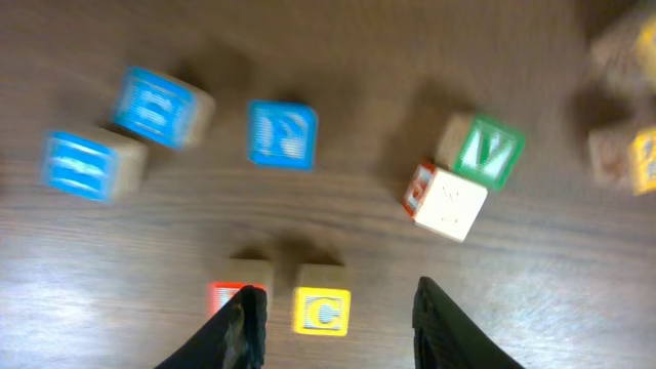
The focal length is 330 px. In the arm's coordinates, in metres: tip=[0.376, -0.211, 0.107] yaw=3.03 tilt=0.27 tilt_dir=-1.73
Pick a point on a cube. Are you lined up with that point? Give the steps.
Cube: at (283, 121)
Spot straight below the gripper: (324, 205)
Gap right in the image ≈ -0.021 m
Gap up in the image ≈ 0.052 m
Image right, in the arm's axes = (cos(yaw), sin(yaw)) = (cos(3.03), sin(3.03)) = (-0.994, 0.111)
Image up, in the arm's axes = (-sin(yaw), cos(yaw)) = (-0.111, -0.994)
Move = gap right * image right + gap up * image up = -0.021 * (-0.994, 0.111) + 0.052 * (-0.111, -0.994) = (0.015, -0.054) m
Target = tip + move = (0.376, -0.211) + (0.015, -0.054) = (0.391, -0.265) m
Length of the move = sqrt(0.015^2 + (-0.054)^2) = 0.056 m
Lined up (within 0.02 m)? 0.056 >= 0.02, so no
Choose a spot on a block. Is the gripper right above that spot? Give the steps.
Block: at (165, 109)
Spot straight below the gripper: (324, 205)
Gap right in the image ≈ -0.080 m
Gap up in the image ≈ 0.057 m
Image right, in the arm's axes = (cos(yaw), sin(yaw)) = (cos(3.03), sin(3.03)) = (-0.994, 0.111)
Image up, in the arm's axes = (-sin(yaw), cos(yaw)) = (-0.111, -0.994)
Move = gap right * image right + gap up * image up = -0.080 * (-0.994, 0.111) + 0.057 * (-0.111, -0.994) = (0.073, -0.066) m
Target = tip + move = (0.376, -0.211) + (0.073, -0.066) = (0.449, -0.277) m
Length of the move = sqrt(0.073^2 + (-0.066)^2) = 0.098 m
Lined up (within 0.02 m)? 0.098 >= 0.02, so no
